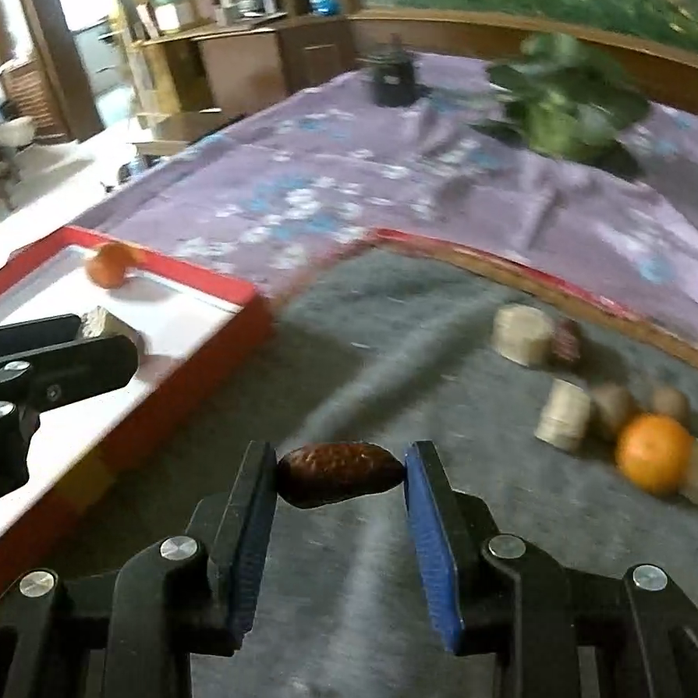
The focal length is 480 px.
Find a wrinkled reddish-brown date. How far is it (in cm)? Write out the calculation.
Position in the image: (325, 472)
Edges: (332, 443), (345, 499)
Apparent size = √((345 - 332)² + (499 - 443)²) = 57 px
True size ≈ 1.5 cm
Depth = focal length × true size / apparent size = 480 × 1.5 / 57 = 12.6 cm
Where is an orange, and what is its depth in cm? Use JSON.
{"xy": [654, 448], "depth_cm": 16.5}
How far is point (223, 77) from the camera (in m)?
1.61
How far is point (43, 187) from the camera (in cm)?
268.6
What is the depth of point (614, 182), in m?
0.34
